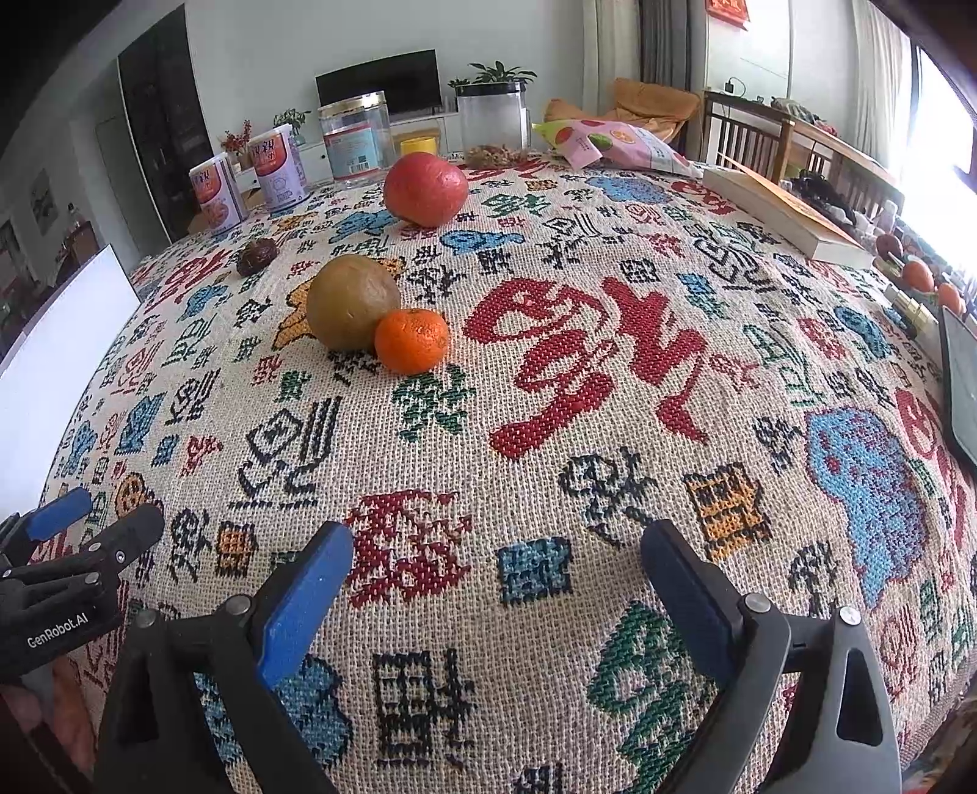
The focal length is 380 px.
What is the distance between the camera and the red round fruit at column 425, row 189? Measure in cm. 23.1 centimetres.
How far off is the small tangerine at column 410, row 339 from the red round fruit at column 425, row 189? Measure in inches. 6.1 inches.
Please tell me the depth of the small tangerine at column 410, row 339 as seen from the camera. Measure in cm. 15.1 centimetres.
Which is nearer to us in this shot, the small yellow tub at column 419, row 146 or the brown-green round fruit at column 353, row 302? The brown-green round fruit.
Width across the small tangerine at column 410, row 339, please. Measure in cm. 3.3 centimetres.
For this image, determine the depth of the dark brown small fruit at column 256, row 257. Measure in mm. 256 millimetres.
